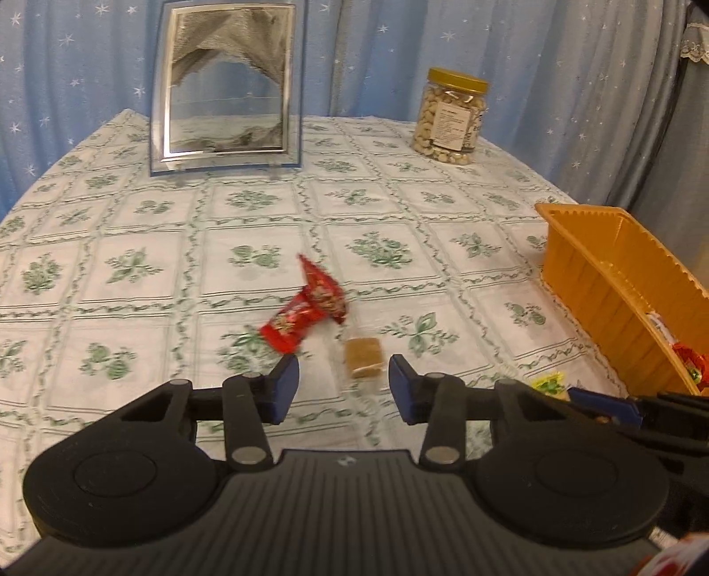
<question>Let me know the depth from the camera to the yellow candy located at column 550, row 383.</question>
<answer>About 6.5 inches.</answer>
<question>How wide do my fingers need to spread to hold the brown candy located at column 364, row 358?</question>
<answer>About 0.9 inches.</answer>
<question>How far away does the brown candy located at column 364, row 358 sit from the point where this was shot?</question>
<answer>About 7.1 inches.</answer>
